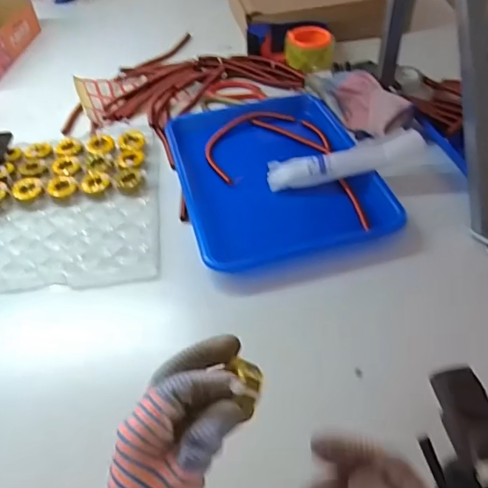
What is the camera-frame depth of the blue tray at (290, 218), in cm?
68.2
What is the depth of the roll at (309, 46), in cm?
88.5
